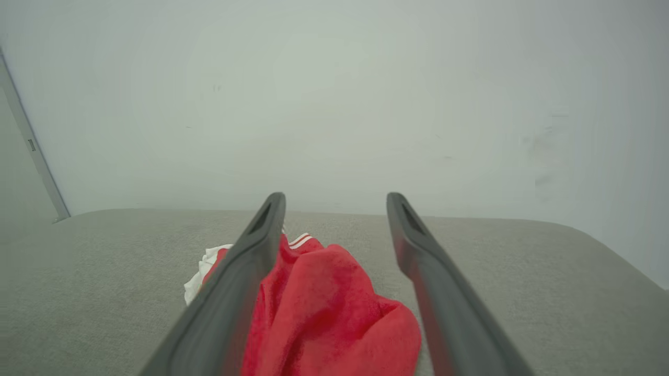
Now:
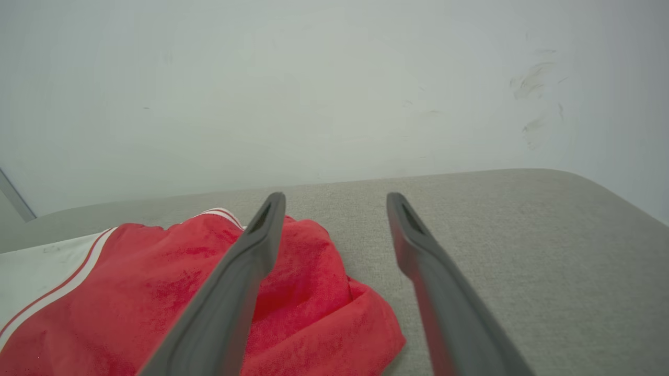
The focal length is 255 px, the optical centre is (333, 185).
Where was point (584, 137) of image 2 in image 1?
[590, 197]
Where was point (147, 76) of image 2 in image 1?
[199, 101]
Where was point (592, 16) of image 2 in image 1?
[600, 90]
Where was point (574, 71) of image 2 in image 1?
[582, 137]
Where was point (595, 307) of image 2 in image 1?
[584, 350]
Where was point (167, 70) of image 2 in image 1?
[218, 98]
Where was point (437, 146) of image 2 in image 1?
[452, 191]
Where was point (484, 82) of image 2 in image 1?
[499, 139]
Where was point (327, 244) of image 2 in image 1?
[356, 267]
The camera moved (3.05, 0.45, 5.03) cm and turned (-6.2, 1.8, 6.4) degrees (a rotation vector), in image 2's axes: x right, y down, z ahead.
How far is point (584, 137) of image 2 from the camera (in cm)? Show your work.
Same point in image 1: (590, 197)
Lens distortion: too large to triangulate
Depth by eye ≈ 52.6 cm
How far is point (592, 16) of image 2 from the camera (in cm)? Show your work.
Same point in image 1: (600, 90)
Lens distortion: too large to triangulate
Depth by eye ≈ 42.9 cm
